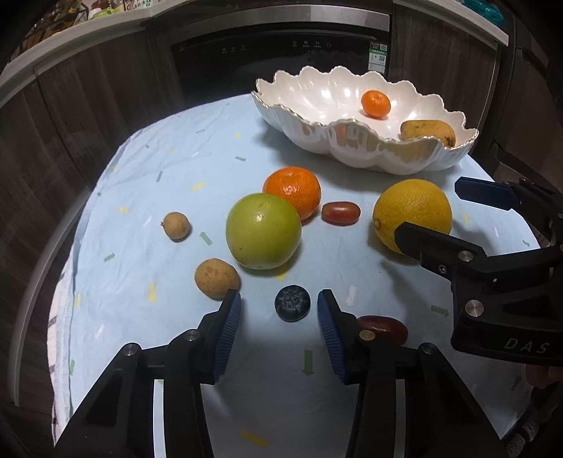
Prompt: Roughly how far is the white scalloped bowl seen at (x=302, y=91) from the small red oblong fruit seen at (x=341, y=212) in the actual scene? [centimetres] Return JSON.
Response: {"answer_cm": 24.4}

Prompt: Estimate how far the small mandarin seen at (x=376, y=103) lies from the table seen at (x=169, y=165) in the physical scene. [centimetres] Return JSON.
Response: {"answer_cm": 30.2}

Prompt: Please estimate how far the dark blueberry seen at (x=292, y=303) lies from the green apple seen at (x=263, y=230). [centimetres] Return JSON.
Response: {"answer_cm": 4.4}

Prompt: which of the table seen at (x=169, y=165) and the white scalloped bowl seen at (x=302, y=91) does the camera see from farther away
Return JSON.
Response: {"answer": "white scalloped bowl"}

